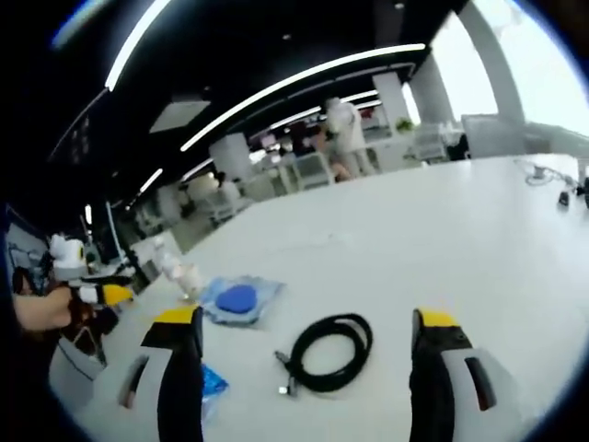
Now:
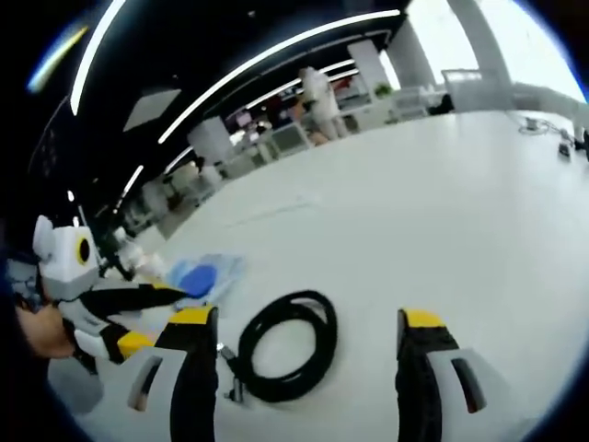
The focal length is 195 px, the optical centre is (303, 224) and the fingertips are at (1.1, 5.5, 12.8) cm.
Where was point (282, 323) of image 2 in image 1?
[326, 336]
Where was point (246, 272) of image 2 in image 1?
[287, 295]
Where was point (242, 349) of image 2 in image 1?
[294, 355]
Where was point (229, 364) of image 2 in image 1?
[285, 365]
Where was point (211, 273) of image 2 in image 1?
[251, 293]
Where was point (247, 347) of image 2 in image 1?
[297, 353]
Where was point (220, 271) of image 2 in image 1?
[260, 292]
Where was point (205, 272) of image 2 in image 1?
[245, 291]
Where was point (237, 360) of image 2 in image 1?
[291, 363]
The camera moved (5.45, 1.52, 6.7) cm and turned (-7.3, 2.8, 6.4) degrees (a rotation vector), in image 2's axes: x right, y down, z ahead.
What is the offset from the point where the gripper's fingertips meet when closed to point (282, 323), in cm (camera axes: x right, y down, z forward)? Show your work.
Match in image 1: (326, 336)
Lens distortion: too large to triangulate
Estimated depth ~ 18.0 cm
Right of the camera ~ -2.2 cm
Down from the camera ~ 10.1 cm
From the fingertips = (right, down, depth) - fingertips = (-2.2, 10.1, 18.0) - (1.1, 5.5, 12.8) = (-3.3, 4.6, 5.2) cm
Between the fingers? no
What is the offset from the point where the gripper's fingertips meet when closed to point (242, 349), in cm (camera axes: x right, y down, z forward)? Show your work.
Match in image 1: (294, 355)
Lens distortion: too large to triangulate
Estimated depth ~ 15.1 cm
Right of the camera ~ -5.8 cm
Down from the camera ~ 11.8 cm
From the fingertips = (right, down, depth) - fingertips = (-5.8, 11.8, 15.1) - (1.1, 5.5, 12.8) = (-6.9, 6.3, 2.3) cm
Between the fingers? no
